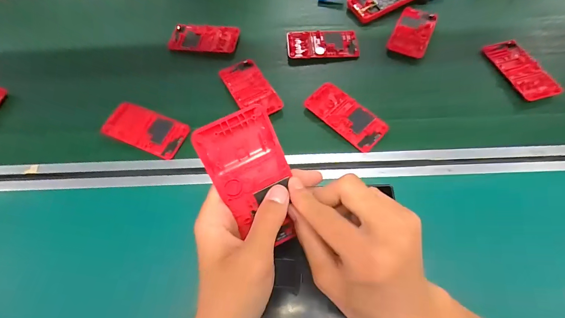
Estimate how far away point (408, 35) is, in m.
0.51
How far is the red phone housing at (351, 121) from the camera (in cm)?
43.3
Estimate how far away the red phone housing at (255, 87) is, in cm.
46.1
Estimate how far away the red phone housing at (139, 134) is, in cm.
44.0
